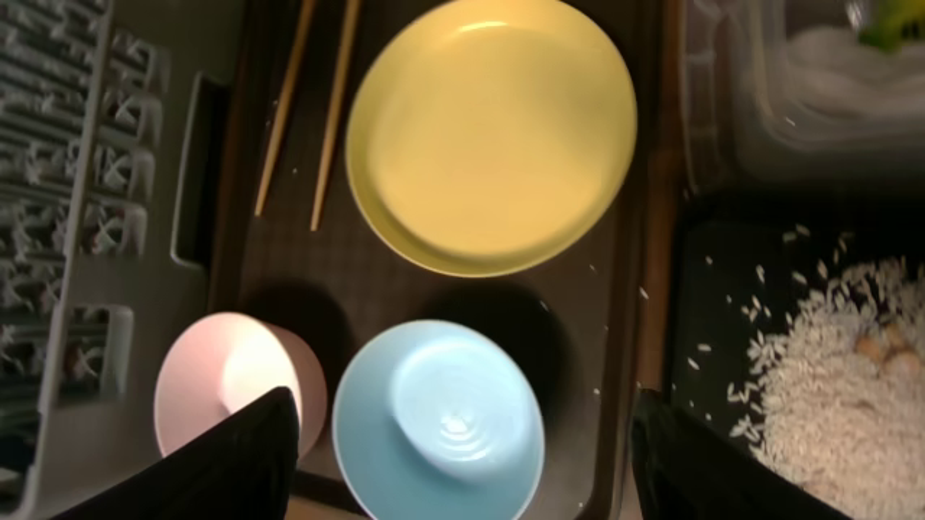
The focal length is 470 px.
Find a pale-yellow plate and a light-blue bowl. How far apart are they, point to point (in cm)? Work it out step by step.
Pale-yellow plate: pixel (493, 127), depth ≈ 31.0 cm
Light-blue bowl: pixel (438, 421), depth ≈ 29.6 cm
Difference across the image ≈ 19.3 cm
Depth difference = 31.0 - 29.6 = 1.4 cm
Total distance = sqrt(difference across the image^2 + depth difference^2) = sqrt(19.3^2 + 1.4^2) = 19.4 cm
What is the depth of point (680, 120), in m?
0.276
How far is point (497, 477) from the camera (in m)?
0.271
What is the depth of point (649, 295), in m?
0.271
